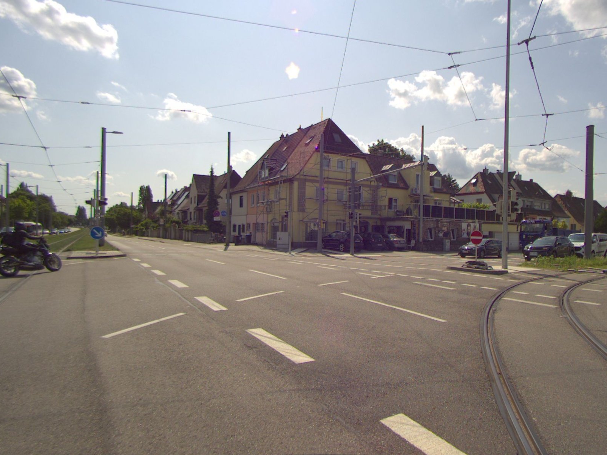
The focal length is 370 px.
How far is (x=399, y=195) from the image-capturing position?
40680mm

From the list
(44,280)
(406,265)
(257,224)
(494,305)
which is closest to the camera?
(494,305)

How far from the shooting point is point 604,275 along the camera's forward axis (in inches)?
539

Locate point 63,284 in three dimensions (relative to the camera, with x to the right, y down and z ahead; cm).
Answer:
(-537, 122, 879)

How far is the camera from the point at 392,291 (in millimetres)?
8617

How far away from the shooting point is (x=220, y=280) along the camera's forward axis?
9.37m

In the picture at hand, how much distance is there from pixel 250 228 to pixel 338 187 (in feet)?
39.9

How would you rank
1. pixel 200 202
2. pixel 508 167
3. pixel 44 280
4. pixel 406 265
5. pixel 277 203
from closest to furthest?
pixel 44 280
pixel 406 265
pixel 508 167
pixel 277 203
pixel 200 202

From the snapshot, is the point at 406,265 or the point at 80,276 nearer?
the point at 80,276

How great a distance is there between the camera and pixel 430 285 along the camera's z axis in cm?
977

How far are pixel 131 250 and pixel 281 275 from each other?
12506 mm

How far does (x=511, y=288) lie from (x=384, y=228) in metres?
29.2

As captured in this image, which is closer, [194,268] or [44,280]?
[44,280]

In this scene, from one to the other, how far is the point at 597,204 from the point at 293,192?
66.5 m

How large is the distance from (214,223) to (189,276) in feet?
142

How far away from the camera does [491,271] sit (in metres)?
13.9

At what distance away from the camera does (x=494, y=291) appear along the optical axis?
9.17 m

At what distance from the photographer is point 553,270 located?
603 inches

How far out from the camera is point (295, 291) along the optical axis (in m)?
8.30

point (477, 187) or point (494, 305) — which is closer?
point (494, 305)

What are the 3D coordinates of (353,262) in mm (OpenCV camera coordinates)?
(2183, 1459, 16098)

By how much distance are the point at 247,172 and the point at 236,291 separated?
41.2 metres

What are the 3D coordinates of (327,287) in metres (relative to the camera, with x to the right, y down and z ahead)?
(0.56, 1.36, 8.71)
